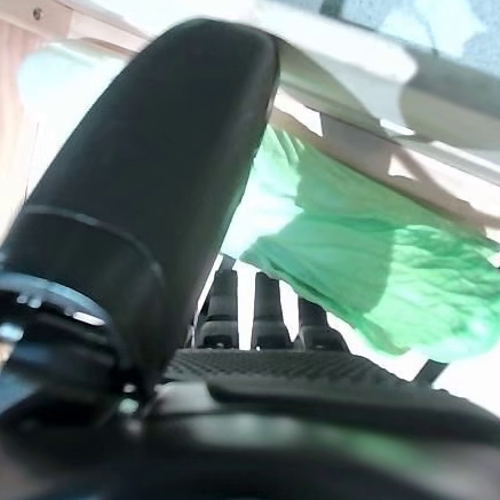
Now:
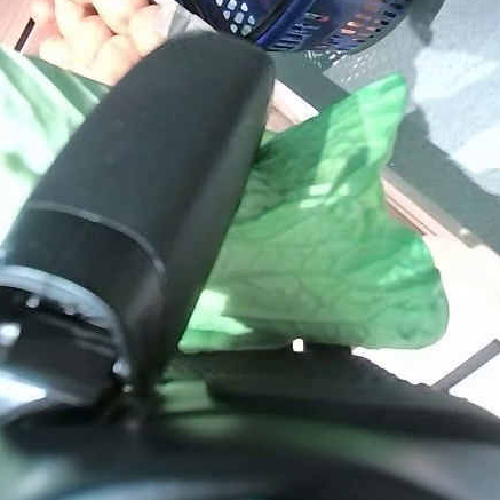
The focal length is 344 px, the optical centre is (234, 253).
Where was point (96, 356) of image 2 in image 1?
on the gripper
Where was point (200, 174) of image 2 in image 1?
on the gripper
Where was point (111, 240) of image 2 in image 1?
on the gripper
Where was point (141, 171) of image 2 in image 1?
moved
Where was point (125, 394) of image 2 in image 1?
on the gripper
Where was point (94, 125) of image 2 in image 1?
on the gripper
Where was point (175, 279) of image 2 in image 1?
on the gripper
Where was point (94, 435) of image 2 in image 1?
on the gripper
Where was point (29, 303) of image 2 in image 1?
on the gripper
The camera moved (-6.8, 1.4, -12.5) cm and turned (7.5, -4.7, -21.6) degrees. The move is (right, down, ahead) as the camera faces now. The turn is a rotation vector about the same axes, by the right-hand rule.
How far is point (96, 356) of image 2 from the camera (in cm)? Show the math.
In image 1: it moves with the camera, so can't triangulate
Depth by eye ≈ 5.4 cm
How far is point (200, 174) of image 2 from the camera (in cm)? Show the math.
In image 1: it moves with the camera, so can't triangulate
Depth by eye ≈ 6.7 cm
